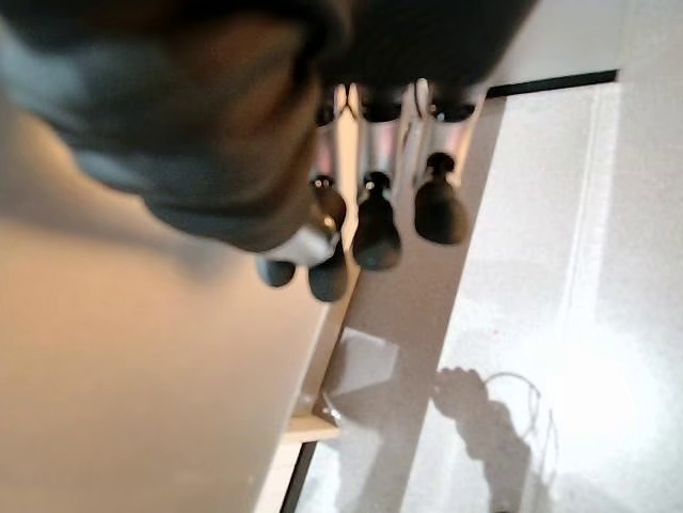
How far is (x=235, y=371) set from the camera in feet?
0.621

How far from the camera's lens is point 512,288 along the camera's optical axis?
743 millimetres

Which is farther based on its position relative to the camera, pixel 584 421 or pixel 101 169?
pixel 584 421

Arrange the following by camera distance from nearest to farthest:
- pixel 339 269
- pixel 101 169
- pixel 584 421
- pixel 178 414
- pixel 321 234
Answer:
pixel 101 169, pixel 321 234, pixel 339 269, pixel 178 414, pixel 584 421

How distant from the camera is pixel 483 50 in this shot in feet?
0.248

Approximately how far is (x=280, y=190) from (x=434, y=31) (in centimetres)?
4.9

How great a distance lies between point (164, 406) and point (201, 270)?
6.7 centimetres

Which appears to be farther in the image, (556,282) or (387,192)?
(556,282)

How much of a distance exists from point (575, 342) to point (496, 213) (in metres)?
0.334

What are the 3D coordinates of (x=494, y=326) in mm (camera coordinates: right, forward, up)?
(364, 735, -115)

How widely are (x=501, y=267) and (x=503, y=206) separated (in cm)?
15.9

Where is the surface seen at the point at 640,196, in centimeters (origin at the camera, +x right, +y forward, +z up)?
(62.9, 67.6, 15.6)

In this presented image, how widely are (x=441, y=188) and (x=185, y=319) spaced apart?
0.129 meters

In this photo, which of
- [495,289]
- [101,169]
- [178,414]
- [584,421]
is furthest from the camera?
[495,289]

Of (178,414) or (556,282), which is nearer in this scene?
(178,414)

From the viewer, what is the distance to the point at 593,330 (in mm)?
642

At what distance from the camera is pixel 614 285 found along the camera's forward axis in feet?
2.129

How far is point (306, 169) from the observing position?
77 mm

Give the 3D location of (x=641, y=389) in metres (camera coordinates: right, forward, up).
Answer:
(0.539, 0.575, -0.198)

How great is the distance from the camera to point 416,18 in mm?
73

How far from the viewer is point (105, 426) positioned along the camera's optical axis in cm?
14.3

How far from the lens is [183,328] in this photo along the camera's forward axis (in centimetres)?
16.3

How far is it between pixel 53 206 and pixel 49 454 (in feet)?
0.313
